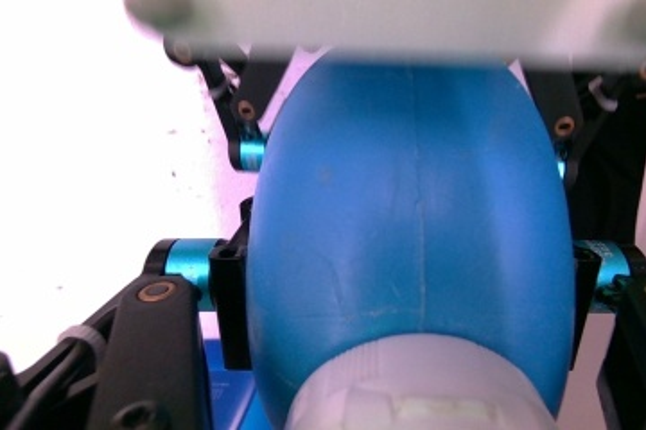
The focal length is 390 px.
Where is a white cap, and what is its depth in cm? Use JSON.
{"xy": [411, 380], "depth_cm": 5.4}
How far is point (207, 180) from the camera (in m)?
0.296
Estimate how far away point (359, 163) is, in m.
0.068
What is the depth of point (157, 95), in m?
0.277
